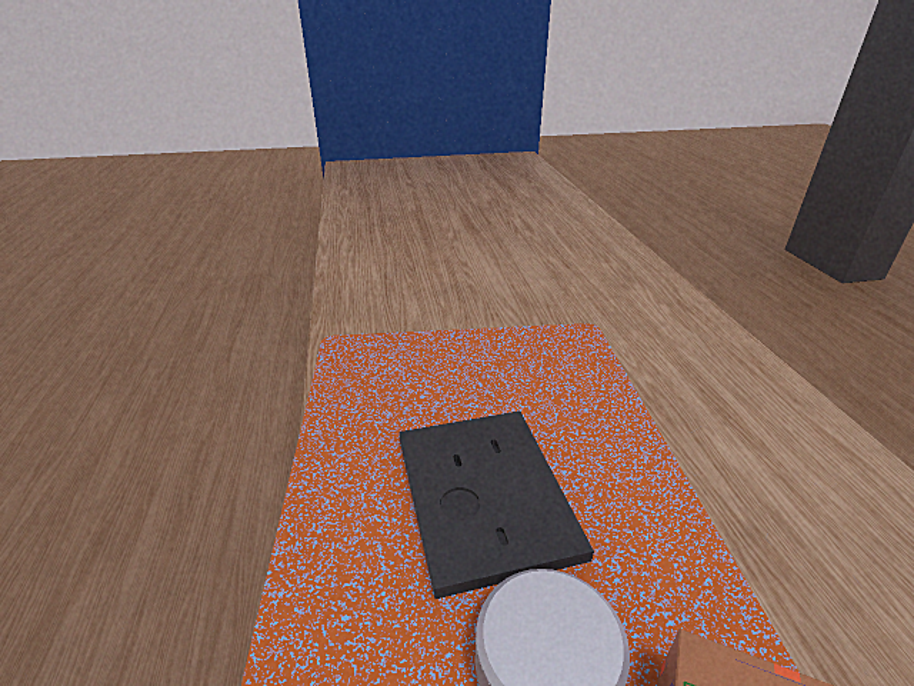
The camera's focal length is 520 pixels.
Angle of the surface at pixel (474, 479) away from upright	90°
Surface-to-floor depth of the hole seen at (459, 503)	0.003 meters
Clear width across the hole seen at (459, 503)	0.030 meters
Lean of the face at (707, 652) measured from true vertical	90°
